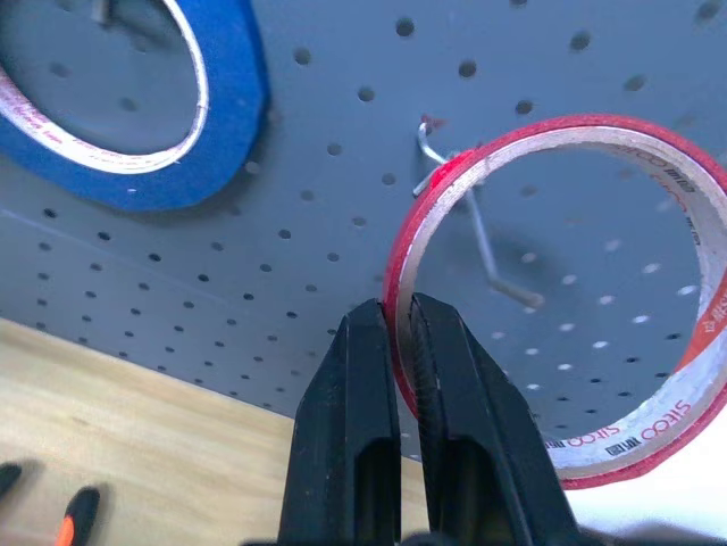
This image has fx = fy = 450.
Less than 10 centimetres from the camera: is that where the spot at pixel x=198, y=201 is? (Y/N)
N
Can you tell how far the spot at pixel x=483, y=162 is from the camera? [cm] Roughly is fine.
The camera is 9 centimetres from the spot at pixel x=483, y=162.
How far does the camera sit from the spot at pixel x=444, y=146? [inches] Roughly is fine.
Around 7 inches.
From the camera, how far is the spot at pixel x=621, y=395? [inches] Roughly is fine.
I'd say 10 inches.
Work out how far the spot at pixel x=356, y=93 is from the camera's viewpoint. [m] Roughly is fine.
It's roughly 0.15 metres from the lens.
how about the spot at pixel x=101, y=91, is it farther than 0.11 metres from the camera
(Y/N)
Y
